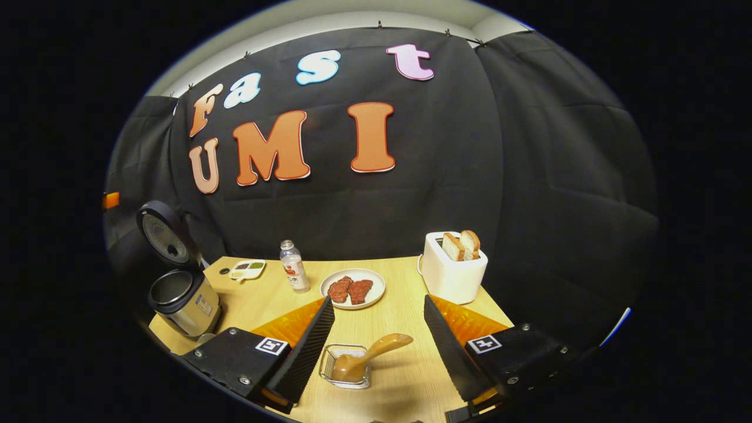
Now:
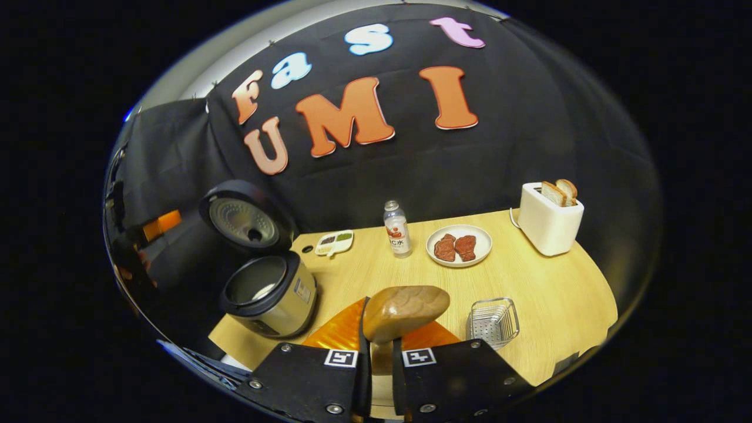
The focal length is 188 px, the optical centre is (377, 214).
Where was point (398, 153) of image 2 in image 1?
[312, 191]
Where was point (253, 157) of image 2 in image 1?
[193, 172]
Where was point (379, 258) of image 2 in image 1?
[280, 290]
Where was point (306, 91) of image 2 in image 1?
[247, 116]
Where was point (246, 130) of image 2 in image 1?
[193, 144]
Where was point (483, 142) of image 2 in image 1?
[396, 187]
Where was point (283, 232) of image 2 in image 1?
[191, 254]
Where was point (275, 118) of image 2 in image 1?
[215, 139]
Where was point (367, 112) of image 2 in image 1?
[289, 148]
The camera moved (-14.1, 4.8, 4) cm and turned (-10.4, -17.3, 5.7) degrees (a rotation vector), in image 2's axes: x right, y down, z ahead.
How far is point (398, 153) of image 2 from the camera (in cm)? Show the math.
Match in image 1: (312, 191)
Lens distortion: too large to triangulate
Depth ≈ 69.3 cm
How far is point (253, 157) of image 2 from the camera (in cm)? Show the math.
Match in image 1: (193, 172)
Lens distortion: too large to triangulate
Depth ≈ 81.5 cm
